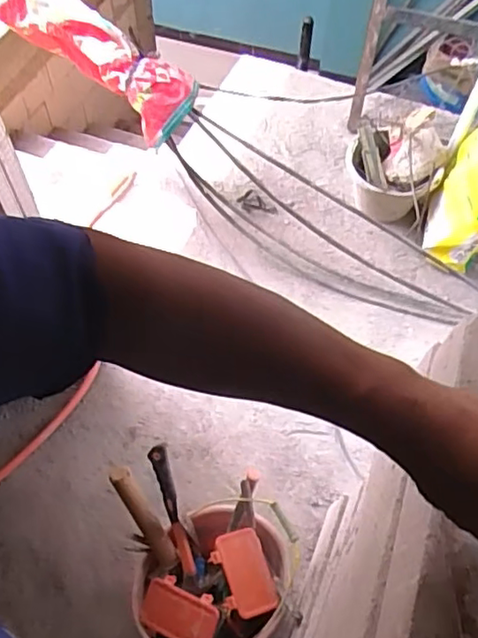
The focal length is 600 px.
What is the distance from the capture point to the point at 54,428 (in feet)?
4.75

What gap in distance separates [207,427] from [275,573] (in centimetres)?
43.6

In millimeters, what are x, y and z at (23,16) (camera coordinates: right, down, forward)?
(-551, -769, 1561)

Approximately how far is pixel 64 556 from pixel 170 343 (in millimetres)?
1148

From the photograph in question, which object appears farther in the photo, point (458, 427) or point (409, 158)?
point (409, 158)

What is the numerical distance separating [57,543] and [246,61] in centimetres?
187.6

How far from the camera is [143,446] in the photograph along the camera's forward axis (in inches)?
56.20

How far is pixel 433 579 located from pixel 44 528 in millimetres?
1130

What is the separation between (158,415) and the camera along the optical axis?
1467mm

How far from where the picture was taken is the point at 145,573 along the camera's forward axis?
112.0 centimetres

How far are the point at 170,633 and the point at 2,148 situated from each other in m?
0.84

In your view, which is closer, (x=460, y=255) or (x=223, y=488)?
(x=223, y=488)

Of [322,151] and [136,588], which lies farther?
[322,151]

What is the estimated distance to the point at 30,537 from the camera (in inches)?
52.40

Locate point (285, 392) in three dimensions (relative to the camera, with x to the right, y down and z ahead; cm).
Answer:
(2.8, 4.6, 36.7)

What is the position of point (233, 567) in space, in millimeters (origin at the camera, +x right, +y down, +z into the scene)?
(-10, 452, 1068)

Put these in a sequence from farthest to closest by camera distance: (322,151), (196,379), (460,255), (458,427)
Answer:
(322,151)
(460,255)
(196,379)
(458,427)

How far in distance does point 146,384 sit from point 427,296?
765 mm

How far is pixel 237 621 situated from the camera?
109.2cm

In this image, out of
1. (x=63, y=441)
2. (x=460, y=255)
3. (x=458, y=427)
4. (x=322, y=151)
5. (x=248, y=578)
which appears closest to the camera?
(x=458, y=427)

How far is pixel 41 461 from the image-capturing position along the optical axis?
4.615ft

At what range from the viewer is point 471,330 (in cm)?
52.7

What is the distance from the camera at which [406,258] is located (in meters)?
1.71
